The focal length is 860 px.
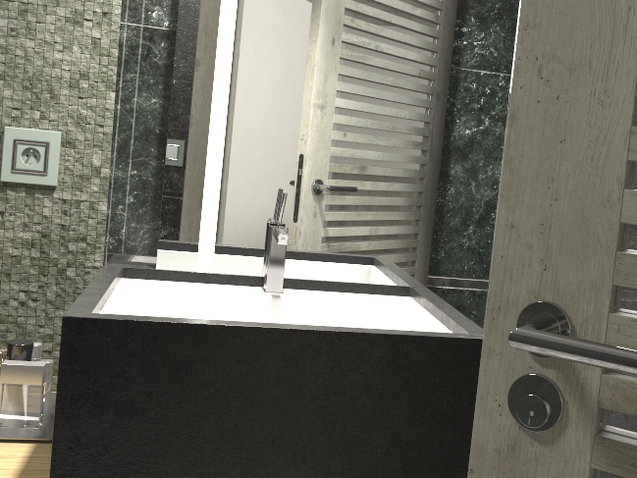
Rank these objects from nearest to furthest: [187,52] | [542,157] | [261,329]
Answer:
[542,157] < [261,329] < [187,52]

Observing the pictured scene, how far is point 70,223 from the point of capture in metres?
2.15

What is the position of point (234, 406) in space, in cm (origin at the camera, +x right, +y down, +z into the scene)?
(-15, 31, 161)

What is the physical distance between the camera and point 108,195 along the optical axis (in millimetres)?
2151

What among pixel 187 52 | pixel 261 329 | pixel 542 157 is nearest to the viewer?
pixel 542 157

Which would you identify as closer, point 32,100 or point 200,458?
point 200,458

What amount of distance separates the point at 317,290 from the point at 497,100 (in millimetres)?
688

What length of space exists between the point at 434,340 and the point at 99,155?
0.97 meters

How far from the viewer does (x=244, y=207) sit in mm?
2143

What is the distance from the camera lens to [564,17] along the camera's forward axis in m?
0.89

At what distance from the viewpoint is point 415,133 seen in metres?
2.17

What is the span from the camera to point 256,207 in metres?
2.15

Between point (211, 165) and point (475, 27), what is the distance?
0.77 meters

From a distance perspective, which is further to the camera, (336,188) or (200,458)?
(336,188)

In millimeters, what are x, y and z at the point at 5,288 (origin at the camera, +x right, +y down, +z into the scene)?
(-733, 114, 2149)

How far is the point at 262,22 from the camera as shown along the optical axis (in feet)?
6.87

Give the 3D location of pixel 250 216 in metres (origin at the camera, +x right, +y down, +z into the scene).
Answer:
(-0.16, -0.06, 2.15)

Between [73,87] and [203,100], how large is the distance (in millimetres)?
304

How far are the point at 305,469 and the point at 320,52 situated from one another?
1.01 meters

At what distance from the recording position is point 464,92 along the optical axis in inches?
87.3

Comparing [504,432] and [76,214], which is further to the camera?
[76,214]

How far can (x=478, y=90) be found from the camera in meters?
2.22

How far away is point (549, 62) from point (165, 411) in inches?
39.5
